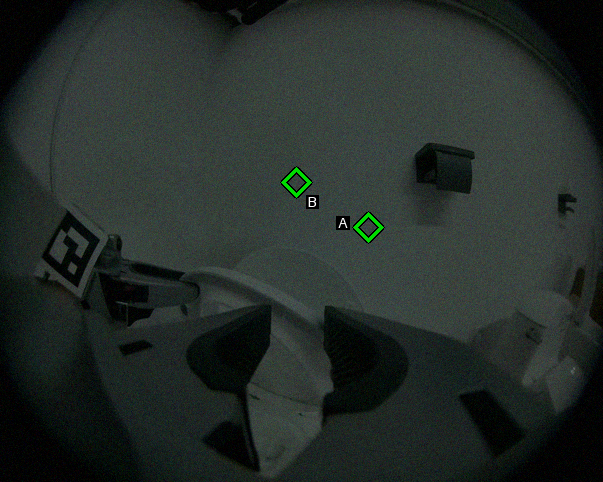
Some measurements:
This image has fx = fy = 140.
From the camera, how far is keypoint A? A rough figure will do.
46 centimeters or so.
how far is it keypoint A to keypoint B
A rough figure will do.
roughly 31 centimeters
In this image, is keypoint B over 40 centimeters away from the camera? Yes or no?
yes
